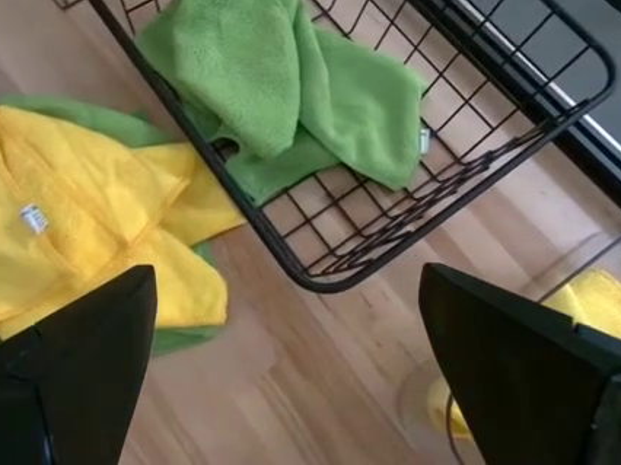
Input: Is it true that the part of the yellow towel at pixel [612, 303] is anywhere but the right half of the image?
Output: no
Input: To slide the yellow towel at pixel [612, 303] away from the centre of the photo, which side of it should you push on, right or left?
Output: left
